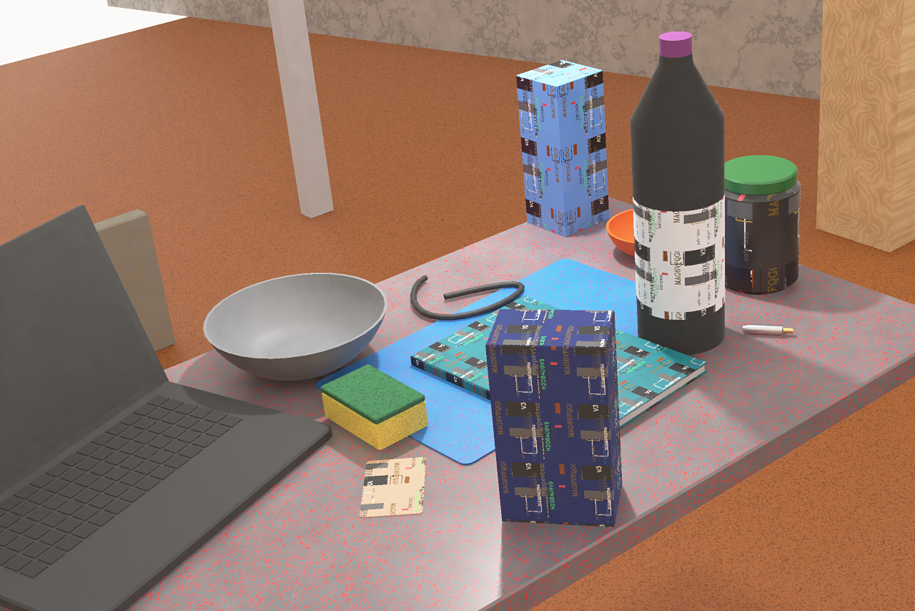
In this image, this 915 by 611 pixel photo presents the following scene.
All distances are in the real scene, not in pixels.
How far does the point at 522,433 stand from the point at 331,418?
10.60 inches

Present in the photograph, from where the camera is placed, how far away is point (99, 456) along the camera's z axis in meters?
1.237

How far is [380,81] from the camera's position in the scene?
15.863ft

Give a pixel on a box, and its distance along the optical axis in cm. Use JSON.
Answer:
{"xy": [563, 147], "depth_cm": 156.0}

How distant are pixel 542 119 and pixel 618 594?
0.939 m

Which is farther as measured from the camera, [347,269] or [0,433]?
[347,269]

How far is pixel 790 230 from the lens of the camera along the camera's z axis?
1.399 meters

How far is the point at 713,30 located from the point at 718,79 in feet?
0.543

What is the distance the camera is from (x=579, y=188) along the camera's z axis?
1.597 metres

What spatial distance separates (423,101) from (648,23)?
0.803m

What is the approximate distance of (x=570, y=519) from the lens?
109.4cm

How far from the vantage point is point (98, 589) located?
106.0cm

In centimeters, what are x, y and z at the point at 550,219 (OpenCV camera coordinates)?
(11.3, -10.5, 162.0)

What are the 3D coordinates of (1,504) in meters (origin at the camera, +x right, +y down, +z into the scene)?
(-0.404, 0.175, 1.180)

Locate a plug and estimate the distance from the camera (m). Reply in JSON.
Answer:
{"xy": [766, 330], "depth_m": 1.344}

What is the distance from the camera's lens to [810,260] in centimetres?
321.0

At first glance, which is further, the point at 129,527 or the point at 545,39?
the point at 545,39

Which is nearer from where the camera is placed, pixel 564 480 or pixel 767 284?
pixel 564 480

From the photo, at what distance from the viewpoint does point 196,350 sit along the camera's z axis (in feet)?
10.132
